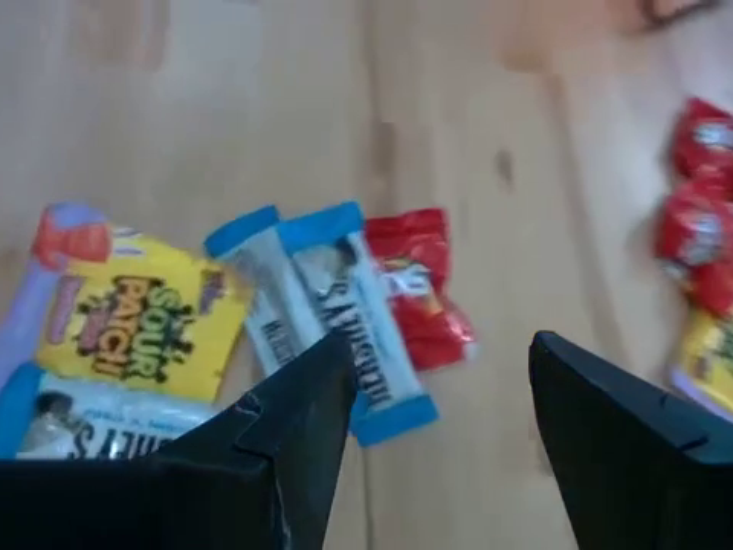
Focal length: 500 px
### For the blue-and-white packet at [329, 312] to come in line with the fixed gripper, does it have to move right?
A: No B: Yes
B

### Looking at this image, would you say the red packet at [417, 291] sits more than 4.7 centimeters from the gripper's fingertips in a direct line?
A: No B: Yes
B

